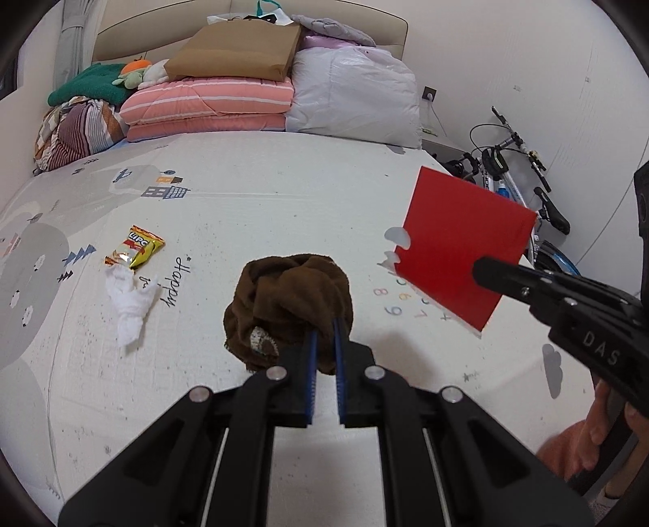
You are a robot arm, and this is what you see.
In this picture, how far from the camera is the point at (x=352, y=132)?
29.2 inches
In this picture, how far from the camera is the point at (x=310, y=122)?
27.8 inches
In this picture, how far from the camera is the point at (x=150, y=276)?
11.2 inches
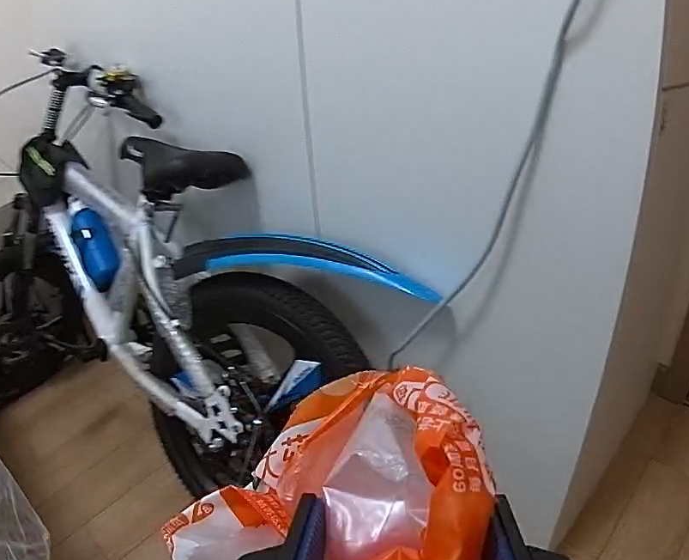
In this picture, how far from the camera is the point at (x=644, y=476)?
31.7 inches
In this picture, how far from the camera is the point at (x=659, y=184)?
16.5 inches
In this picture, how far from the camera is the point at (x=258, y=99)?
26.6 inches
